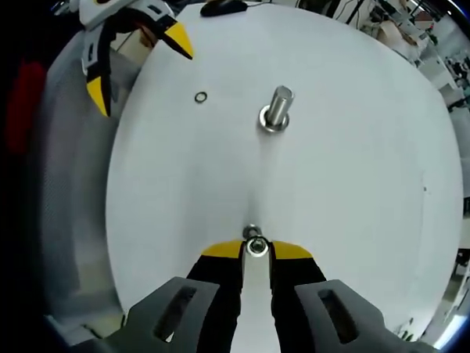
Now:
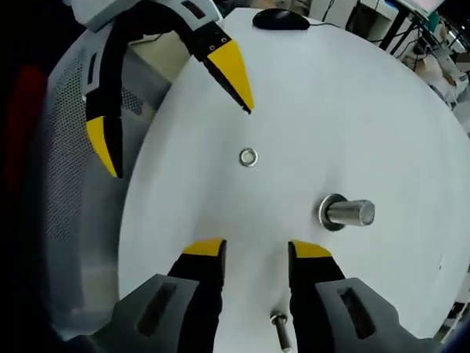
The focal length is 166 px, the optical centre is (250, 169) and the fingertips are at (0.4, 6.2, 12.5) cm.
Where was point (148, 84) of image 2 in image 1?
[124, 71]
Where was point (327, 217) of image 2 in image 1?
[268, 122]
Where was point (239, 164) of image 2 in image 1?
[194, 102]
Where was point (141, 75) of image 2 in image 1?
[118, 65]
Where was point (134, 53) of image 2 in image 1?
[113, 49]
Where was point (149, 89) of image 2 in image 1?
[124, 75]
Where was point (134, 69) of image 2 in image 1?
[114, 60]
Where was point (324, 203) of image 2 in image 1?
[262, 110]
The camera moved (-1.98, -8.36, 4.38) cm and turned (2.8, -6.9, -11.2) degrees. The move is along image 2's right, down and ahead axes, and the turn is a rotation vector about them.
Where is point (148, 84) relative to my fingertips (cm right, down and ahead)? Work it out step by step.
Same point in image 1: (124, 71)
Lens distortion: too large to triangulate
Depth by eye ≈ 17.5 cm
Right of the camera ≈ -13.9 cm
Down from the camera ≈ -11.6 cm
Offset = (right, down, depth) − fingertips = (-13.9, -11.6, 17.5) − (0.4, 6.2, 12.5) = (-14.3, -17.8, 5.0) cm
Between the fingers? no
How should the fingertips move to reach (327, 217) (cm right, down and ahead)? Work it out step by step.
Same point in image 1: (268, 122)
Lens distortion: too large to triangulate
Depth by eye ≈ 14.0 cm
Right of the camera ≈ 7.3 cm
Down from the camera ≈ 4.5 cm
Offset = (right, down, depth) − fingertips = (7.3, 4.5, 14.0) − (0.4, 6.2, 12.5) = (6.9, -1.7, 1.5) cm
Between the fingers? no
